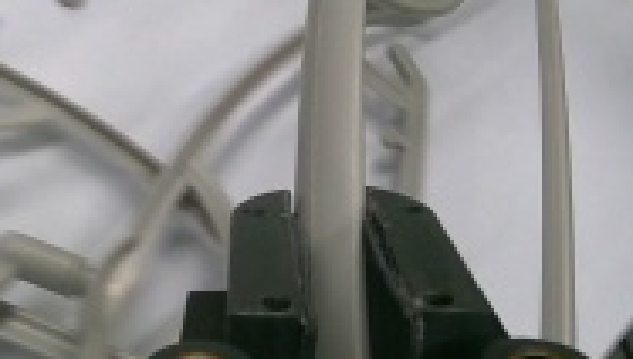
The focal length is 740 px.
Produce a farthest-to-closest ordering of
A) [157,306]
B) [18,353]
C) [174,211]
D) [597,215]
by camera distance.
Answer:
1. [597,215]
2. [174,211]
3. [157,306]
4. [18,353]

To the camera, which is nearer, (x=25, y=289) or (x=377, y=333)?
(x=377, y=333)

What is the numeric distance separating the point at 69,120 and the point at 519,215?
190 mm

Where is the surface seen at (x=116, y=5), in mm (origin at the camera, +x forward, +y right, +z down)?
(334, -92, -80)

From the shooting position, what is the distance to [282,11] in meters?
0.366

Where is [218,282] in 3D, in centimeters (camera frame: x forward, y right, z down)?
(25.4, -3.5, 3.6)

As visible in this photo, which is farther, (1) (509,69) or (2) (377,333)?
(1) (509,69)

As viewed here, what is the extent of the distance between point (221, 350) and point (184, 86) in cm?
25.0

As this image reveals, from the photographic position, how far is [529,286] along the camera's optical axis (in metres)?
0.297

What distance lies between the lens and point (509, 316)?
0.284 meters

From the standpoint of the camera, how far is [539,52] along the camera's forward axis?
40.3cm

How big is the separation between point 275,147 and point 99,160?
7.3 cm

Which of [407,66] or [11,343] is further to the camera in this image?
[407,66]

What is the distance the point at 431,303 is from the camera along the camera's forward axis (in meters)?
0.081

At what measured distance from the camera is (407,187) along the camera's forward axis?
30.7 centimetres

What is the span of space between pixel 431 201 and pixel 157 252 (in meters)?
0.118

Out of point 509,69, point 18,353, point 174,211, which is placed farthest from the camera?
point 509,69

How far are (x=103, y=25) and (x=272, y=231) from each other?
25.1 cm

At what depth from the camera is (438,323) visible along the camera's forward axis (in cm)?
7.8

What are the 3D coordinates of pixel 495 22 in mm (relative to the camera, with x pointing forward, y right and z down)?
(412, 96, -85)

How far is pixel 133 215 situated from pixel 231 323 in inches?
7.63

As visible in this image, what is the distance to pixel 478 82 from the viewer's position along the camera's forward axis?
1.223ft

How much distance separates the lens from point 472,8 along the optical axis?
1.356 feet
